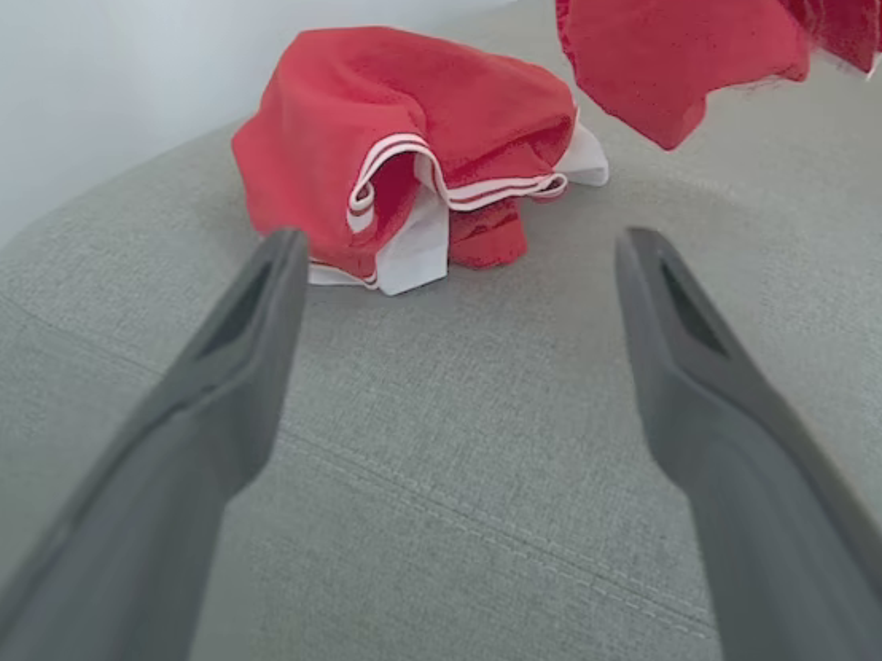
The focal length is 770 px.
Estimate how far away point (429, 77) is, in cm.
42.5
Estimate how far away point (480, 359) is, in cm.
37.4
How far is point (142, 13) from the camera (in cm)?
64.8
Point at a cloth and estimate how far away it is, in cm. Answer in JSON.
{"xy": [408, 131], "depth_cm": 35.0}
